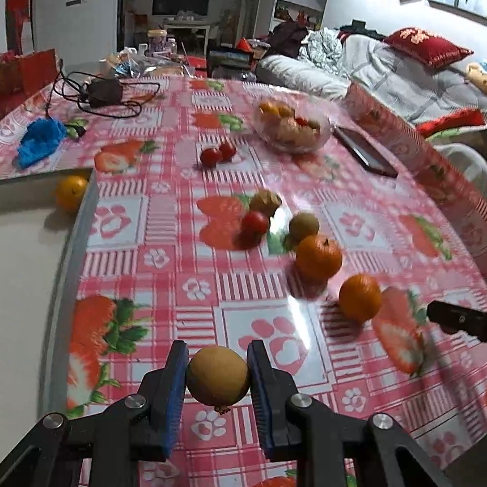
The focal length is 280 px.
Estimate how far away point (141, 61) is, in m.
0.722
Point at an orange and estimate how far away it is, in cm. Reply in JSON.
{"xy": [361, 296], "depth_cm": 17.2}
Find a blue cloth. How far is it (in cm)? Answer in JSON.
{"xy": [43, 137], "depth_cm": 29.6}
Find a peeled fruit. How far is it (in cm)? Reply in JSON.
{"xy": [217, 375], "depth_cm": 9.5}
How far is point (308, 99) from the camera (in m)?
0.563
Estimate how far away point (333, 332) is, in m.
0.185
